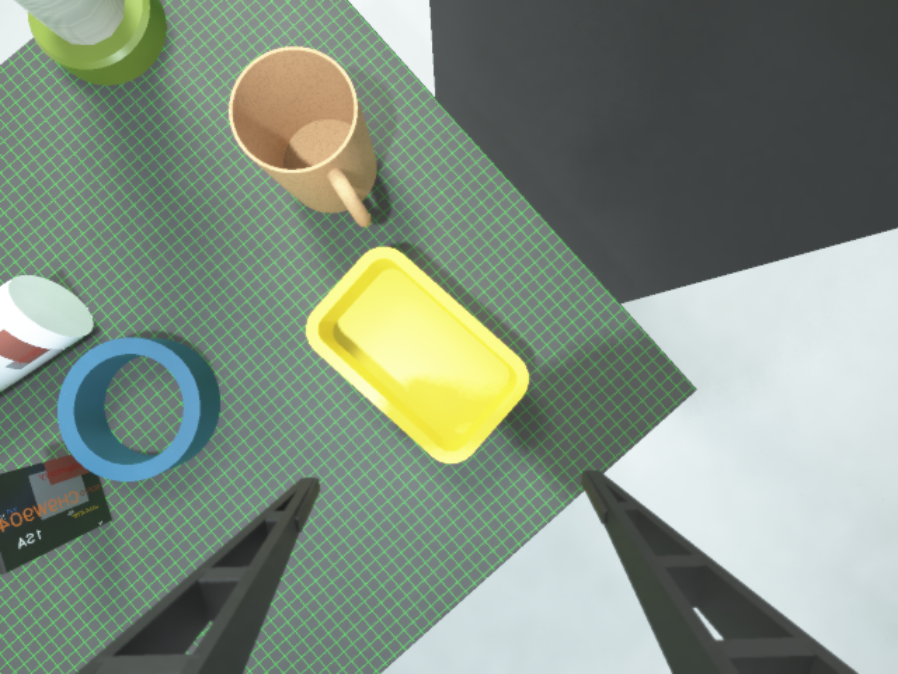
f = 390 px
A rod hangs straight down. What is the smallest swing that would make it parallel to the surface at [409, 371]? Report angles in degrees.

90 deg

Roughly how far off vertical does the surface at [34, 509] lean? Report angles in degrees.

0 deg

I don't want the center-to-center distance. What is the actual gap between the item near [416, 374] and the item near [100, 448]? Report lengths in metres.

0.088 metres

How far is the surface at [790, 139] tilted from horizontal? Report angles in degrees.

90 deg

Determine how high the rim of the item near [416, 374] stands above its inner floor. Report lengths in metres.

0.033 metres

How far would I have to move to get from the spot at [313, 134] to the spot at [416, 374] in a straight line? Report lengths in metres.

0.194 metres

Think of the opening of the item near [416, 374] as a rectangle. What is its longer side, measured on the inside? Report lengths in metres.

0.123 metres

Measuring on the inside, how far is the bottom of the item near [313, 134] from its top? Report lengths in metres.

0.065 metres

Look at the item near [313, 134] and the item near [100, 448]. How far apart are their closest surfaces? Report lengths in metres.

0.137 metres

